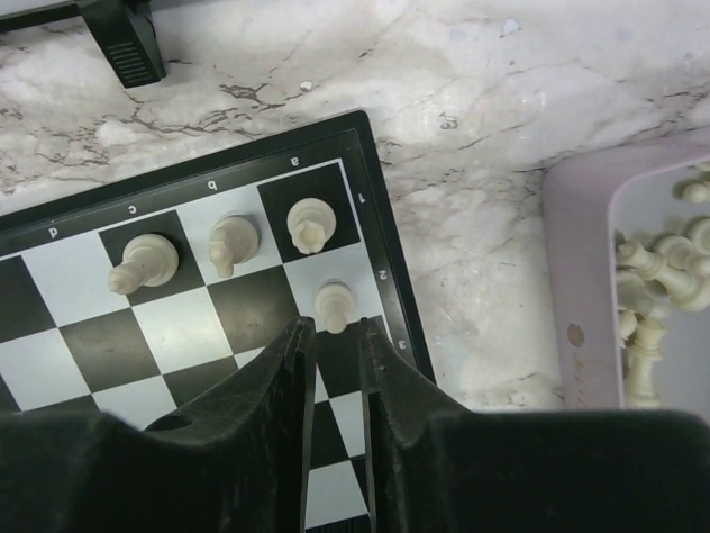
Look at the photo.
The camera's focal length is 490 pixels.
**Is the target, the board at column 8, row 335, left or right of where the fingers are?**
Left.

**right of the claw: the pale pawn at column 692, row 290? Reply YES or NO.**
YES.

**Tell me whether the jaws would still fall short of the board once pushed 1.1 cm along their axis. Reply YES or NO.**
YES.

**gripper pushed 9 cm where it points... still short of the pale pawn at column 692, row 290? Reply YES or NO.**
NO.

